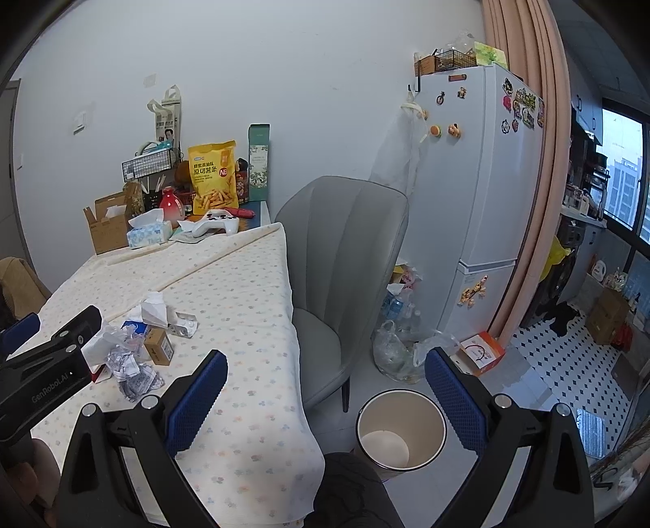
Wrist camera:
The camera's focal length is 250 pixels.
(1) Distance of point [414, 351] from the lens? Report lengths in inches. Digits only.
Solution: 40.6
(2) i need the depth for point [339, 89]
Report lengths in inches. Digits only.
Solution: 36.8
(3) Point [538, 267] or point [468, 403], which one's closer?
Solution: point [468, 403]
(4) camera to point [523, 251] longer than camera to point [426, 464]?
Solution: Yes
